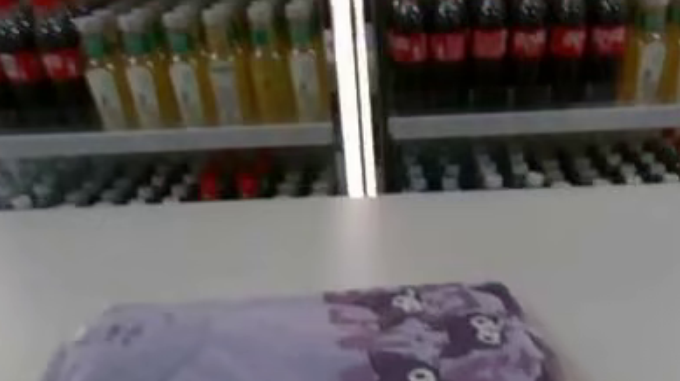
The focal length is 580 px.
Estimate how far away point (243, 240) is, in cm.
50.4
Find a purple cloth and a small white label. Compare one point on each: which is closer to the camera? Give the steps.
Purple cloth: at (420, 360), depth ≈ 30.5 cm
Small white label: at (140, 79), depth ≈ 102.4 cm
Comparison: 30.5 < 102.4
Closer to the camera: purple cloth
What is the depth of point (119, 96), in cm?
103.7
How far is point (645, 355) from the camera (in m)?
0.35
